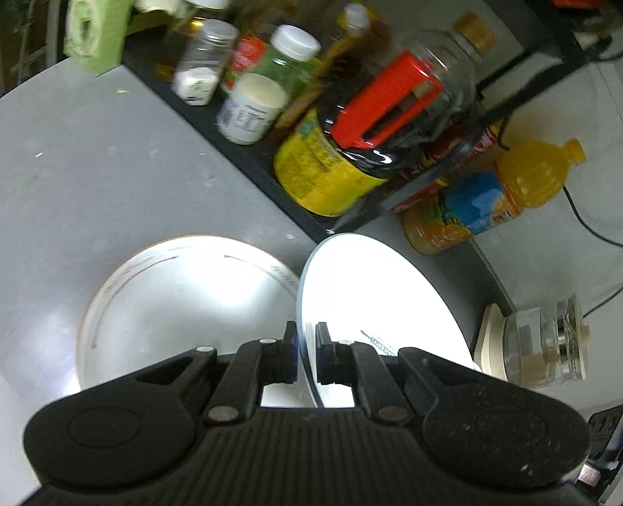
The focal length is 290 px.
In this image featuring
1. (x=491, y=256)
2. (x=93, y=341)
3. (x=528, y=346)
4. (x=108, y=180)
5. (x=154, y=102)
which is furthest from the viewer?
(x=491, y=256)

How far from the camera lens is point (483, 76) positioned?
0.255 meters

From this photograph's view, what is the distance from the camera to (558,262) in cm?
37.7

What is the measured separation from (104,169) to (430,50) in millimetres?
286

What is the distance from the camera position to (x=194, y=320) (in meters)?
0.210

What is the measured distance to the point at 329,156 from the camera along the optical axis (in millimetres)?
228

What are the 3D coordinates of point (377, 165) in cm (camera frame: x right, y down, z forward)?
(5.7, -8.0, 23.0)

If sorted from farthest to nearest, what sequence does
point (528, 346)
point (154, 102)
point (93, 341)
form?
point (528, 346)
point (154, 102)
point (93, 341)

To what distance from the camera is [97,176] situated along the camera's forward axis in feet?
0.667

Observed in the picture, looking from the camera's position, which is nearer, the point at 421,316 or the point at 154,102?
the point at 421,316

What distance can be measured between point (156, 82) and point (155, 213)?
6.35 inches

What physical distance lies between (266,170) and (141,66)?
20.3cm

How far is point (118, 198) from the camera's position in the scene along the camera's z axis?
211 millimetres

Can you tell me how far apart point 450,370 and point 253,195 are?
9.99 inches

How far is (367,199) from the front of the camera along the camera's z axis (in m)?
0.281

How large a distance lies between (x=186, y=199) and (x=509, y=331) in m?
0.505

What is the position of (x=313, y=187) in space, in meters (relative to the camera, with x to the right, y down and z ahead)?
(0.004, -0.067, 0.257)

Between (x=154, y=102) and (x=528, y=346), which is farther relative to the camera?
(x=528, y=346)

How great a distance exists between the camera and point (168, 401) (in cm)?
5.9

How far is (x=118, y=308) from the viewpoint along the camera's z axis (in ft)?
0.544

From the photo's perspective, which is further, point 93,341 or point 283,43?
point 283,43

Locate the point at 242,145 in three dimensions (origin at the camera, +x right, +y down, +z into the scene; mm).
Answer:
(-72, -125, 290)

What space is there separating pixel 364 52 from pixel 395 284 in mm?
206
